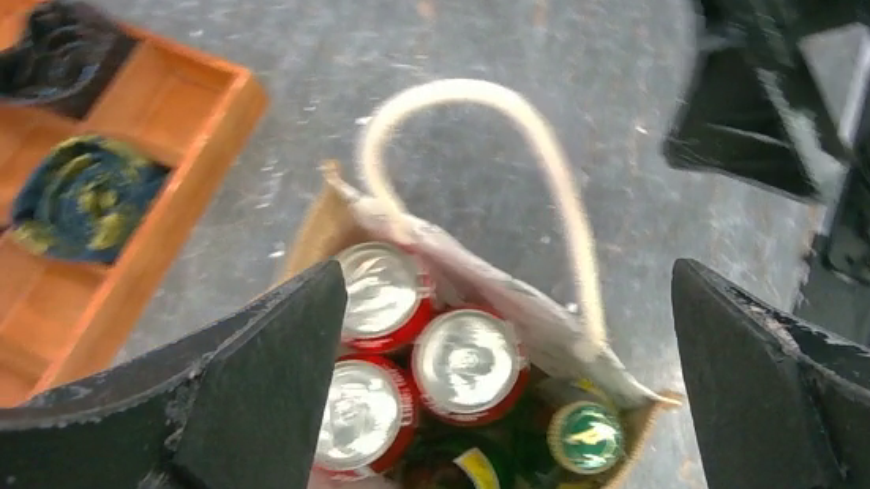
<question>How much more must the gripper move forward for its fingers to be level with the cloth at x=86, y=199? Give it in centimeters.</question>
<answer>19.8 centimeters</answer>
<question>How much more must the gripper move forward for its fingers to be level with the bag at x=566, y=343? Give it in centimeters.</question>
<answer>6.6 centimeters</answer>
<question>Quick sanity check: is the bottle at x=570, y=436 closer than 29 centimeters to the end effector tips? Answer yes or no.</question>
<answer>yes</answer>
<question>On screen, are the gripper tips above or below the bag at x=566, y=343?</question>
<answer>above</answer>
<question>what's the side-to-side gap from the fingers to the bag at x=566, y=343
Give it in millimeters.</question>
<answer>30 millimeters right</answer>
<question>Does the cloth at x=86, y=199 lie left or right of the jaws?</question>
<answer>left</answer>
